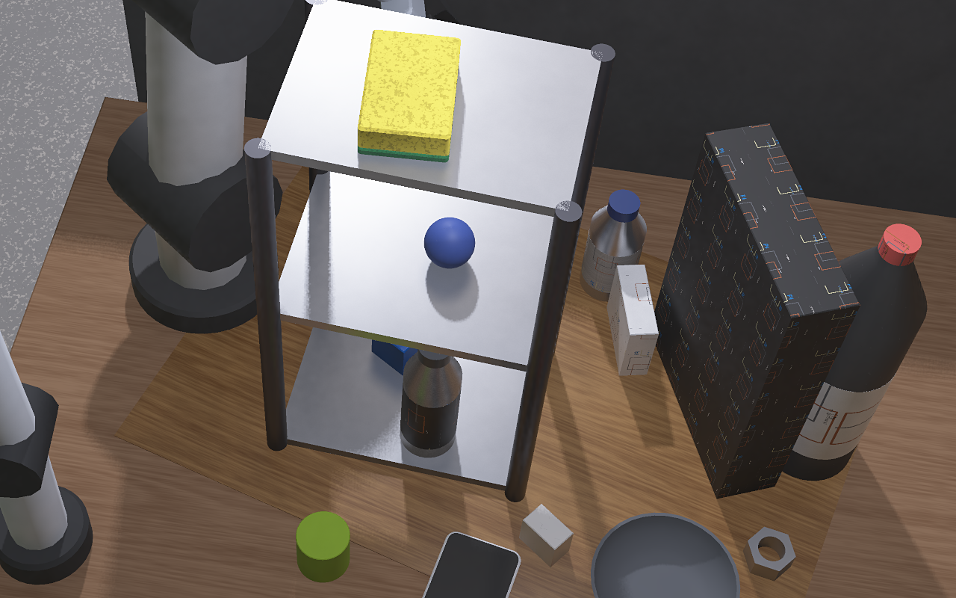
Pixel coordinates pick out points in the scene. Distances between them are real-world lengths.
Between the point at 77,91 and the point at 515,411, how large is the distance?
1.430 meters

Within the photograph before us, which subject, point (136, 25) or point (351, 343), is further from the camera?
point (136, 25)

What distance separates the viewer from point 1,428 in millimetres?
1136

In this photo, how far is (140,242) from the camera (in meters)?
1.489

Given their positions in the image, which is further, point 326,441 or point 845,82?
point 845,82

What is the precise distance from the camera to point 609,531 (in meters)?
1.344

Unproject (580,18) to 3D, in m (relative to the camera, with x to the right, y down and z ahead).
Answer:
(0.110, -0.301, 1.637)

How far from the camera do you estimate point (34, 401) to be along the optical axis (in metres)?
1.185

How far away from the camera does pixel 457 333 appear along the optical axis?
1242 millimetres

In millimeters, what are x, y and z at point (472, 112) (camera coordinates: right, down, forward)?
(-4, -136, 1115)

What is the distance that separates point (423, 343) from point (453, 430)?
17.7 centimetres

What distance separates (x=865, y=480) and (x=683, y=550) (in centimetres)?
20.1

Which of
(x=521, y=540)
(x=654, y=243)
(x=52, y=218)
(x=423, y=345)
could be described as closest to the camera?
(x=423, y=345)

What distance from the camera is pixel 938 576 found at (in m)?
1.379

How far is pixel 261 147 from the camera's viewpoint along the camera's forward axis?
3.545ft

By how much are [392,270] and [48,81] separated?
4.979 ft

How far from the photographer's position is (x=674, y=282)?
4.658ft
